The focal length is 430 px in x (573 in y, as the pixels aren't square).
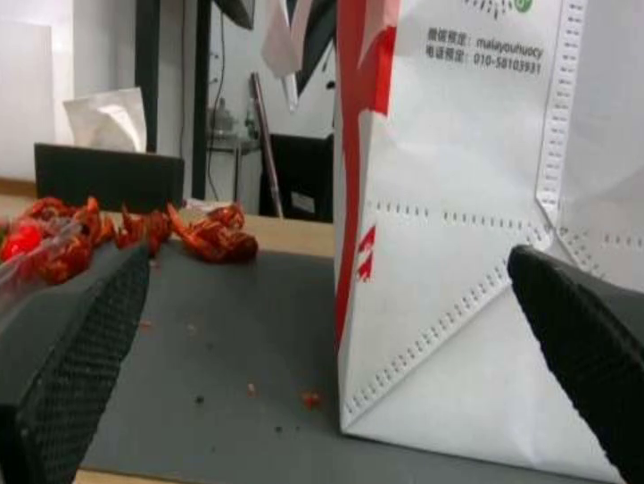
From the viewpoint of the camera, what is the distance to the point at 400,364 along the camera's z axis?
0.235 meters

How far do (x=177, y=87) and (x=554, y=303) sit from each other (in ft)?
3.819

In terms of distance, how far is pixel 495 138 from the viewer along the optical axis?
8.81 inches

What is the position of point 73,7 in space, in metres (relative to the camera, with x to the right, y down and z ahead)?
(-0.467, -0.331, 0.769)

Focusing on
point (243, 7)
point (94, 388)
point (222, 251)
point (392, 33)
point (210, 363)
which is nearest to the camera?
point (94, 388)

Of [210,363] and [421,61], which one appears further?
[210,363]

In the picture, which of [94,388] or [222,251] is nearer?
[94,388]

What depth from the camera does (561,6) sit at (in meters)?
0.217

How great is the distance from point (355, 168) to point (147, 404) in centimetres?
16.0

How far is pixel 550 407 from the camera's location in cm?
23.6

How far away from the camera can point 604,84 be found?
0.220m

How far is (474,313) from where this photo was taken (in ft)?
0.763

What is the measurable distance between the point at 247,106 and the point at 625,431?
2.619 metres

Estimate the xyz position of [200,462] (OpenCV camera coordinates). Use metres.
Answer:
(-0.061, 0.083, 0.214)

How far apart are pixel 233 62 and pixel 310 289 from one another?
2.297 metres

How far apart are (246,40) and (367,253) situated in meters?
2.506

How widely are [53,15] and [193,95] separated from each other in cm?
50.2

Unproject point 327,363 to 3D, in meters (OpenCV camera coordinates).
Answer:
(0.004, 0.067, 0.319)

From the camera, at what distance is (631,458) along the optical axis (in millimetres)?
87

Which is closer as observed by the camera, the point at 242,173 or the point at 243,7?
the point at 243,7

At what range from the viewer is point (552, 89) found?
0.222 meters

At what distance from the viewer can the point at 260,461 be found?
0.220 metres

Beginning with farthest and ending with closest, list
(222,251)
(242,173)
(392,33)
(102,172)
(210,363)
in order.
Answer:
(242,173), (102,172), (222,251), (210,363), (392,33)
